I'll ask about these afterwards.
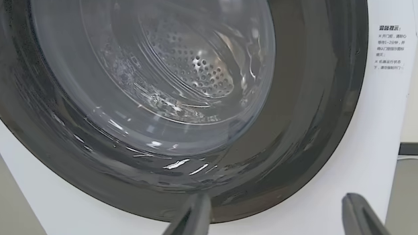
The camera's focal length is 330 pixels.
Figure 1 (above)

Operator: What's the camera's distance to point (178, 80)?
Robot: 18.7 in
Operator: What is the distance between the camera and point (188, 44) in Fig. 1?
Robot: 17.8 in
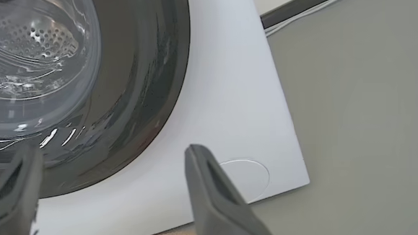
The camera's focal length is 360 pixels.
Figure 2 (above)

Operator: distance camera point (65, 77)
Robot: 17.0 in
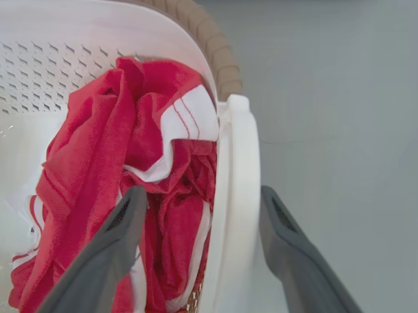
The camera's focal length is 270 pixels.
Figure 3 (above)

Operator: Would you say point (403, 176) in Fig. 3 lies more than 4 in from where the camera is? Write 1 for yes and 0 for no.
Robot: 1
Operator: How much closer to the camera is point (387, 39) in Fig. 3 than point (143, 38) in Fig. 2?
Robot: 4.5 in
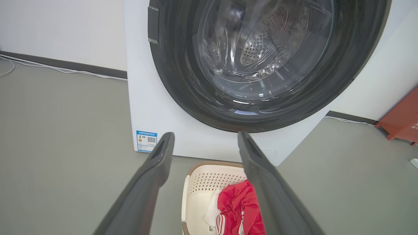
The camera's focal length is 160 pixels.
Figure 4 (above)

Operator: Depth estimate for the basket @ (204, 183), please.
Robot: 20.7 in
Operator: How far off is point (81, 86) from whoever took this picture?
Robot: 32.7 in
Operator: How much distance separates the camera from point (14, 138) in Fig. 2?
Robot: 17.5 in
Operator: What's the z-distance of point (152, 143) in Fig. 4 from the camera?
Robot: 22.3 in
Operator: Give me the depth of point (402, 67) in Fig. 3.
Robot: 9.8 in
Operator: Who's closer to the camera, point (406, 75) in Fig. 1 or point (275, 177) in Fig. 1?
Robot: point (406, 75) in Fig. 1
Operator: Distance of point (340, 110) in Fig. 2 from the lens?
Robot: 29.0 in
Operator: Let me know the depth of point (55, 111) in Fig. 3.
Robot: 9.4 in
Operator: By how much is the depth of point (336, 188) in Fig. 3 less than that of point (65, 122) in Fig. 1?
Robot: 9.8 in
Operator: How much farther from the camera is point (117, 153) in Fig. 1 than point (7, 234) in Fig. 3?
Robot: 10.2 in
